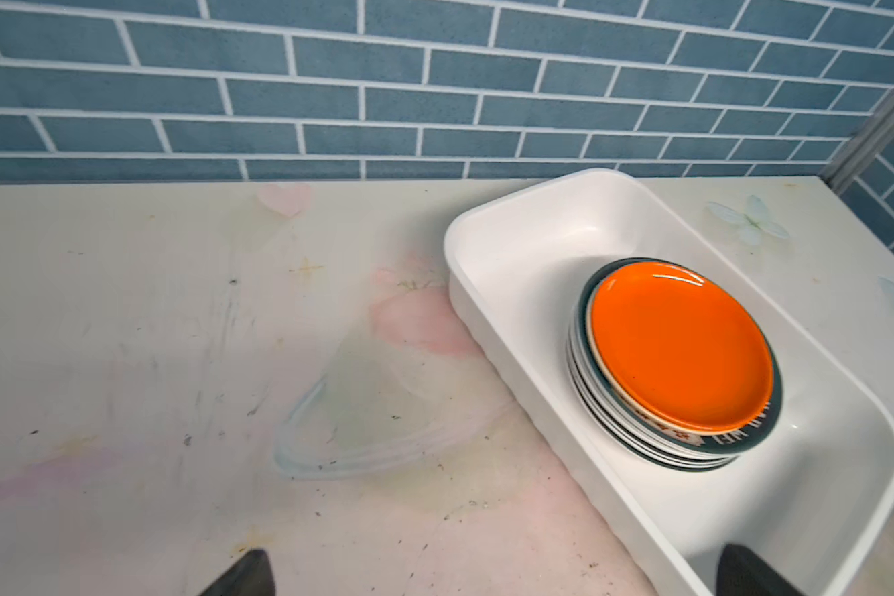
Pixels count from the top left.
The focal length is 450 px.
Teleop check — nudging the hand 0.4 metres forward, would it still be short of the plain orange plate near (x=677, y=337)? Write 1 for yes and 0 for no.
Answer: 0
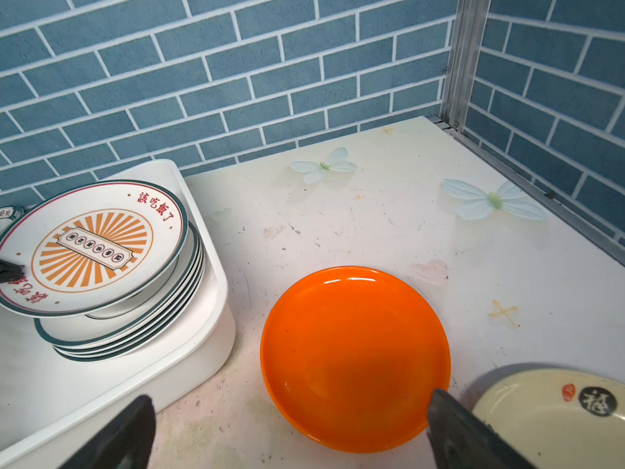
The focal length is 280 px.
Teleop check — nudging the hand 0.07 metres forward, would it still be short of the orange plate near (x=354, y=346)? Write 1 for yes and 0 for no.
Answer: 1
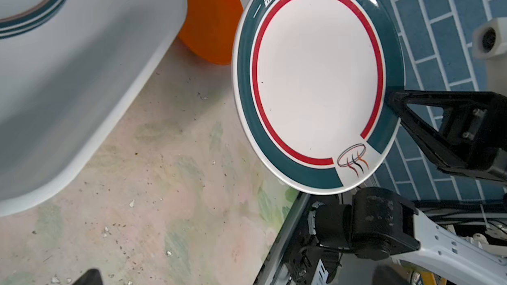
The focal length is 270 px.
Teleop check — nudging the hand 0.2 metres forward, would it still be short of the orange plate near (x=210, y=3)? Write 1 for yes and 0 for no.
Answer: 1
